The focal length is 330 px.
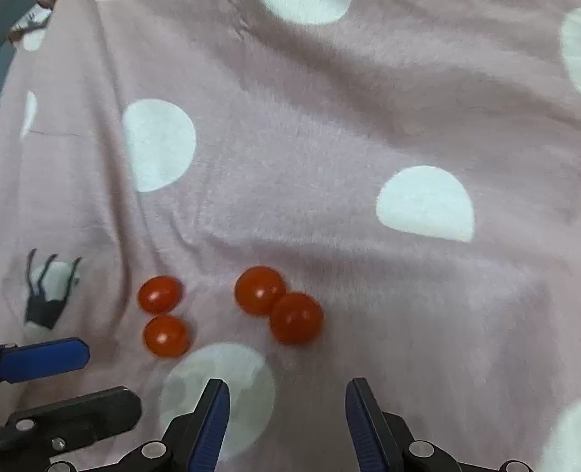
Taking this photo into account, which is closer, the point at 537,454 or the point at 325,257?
the point at 537,454

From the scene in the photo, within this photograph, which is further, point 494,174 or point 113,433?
point 494,174

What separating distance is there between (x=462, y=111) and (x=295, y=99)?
11.3 centimetres

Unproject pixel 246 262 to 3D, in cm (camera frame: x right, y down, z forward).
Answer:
(-2.8, 1.7, 21.2)

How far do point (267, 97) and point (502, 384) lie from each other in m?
0.229

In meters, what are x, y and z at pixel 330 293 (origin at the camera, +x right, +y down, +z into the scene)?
(0.023, 0.033, 0.189)

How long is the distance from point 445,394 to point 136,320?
0.654 feet

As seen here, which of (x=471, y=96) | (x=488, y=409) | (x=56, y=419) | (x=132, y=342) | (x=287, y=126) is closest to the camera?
(x=56, y=419)

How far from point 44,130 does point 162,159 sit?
13.5 cm

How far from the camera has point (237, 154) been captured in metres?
0.226

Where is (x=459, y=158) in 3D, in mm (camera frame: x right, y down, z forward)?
(115, -58, 206)

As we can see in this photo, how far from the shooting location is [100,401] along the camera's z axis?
9.6 centimetres

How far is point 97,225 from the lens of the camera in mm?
218

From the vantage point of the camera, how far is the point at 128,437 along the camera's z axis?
0.148 meters

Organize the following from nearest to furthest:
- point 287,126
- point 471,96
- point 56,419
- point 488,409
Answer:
point 56,419 → point 488,409 → point 471,96 → point 287,126

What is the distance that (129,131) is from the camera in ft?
0.722

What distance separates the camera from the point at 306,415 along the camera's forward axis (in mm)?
147

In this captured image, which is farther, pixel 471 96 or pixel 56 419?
pixel 471 96

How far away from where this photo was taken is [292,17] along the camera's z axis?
0.607 ft

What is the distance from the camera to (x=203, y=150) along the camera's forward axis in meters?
0.227

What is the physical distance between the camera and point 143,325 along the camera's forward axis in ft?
0.679

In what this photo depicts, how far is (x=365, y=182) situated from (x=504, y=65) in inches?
5.06

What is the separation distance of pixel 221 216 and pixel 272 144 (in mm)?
62
